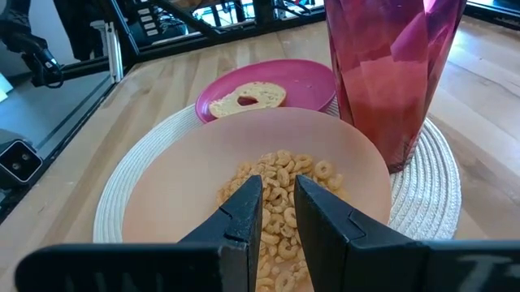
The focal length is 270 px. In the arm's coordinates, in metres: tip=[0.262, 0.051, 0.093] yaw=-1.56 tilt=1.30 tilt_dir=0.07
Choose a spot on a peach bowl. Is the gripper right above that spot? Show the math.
Peach bowl: at (172, 202)
Where the gripper would land: below the image
Offset right in the image ≈ -0.094 m
Offset up in the image ≈ 0.064 m
Image right, in the arm's axes = (cos(yaw), sin(yaw)) = (cos(-1.56), sin(-1.56)) = (0.011, -1.000)
Image up, in the arm's axes = (-sin(yaw), cos(yaw)) = (1.000, 0.011)
Move = offset right × image right + offset up × image up = -0.094 × (0.011, -1.000) + 0.064 × (1.000, 0.011) = (0.063, 0.095) m
Target = tip + move = (0.262, 0.051) + (0.063, 0.095) = (0.325, 0.146) m
Length of the move = √(0.063² + 0.095²) = 0.114 m
Lined up (within 0.02 m)? 0.114 ≥ 0.02, so no
